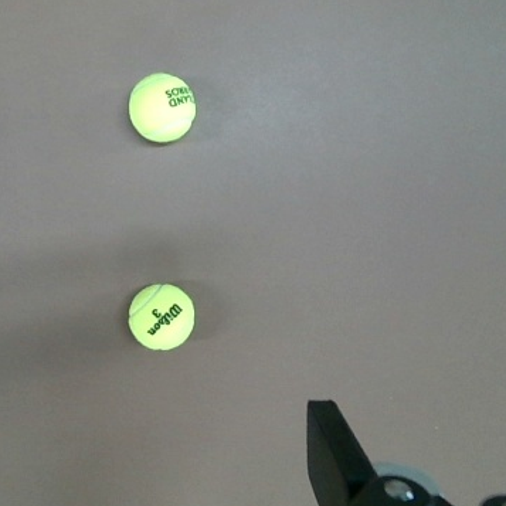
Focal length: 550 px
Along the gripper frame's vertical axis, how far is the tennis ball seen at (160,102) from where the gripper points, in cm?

up 12.2 cm

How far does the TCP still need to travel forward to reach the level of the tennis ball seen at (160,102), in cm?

38.5 cm

